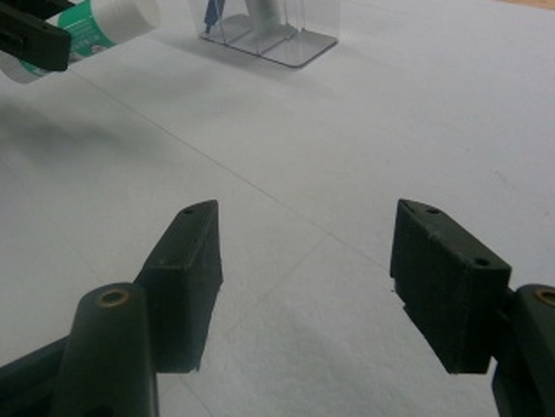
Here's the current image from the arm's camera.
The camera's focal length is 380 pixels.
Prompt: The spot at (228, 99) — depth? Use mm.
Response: 276 millimetres

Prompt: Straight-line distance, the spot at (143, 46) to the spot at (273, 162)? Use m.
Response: 0.227 metres

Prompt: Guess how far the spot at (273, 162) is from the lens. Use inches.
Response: 8.9 inches

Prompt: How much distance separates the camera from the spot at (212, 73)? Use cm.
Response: 30.6 centimetres

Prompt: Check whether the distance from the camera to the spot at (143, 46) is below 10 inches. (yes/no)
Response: No

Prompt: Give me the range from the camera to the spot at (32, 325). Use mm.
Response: 170 millimetres

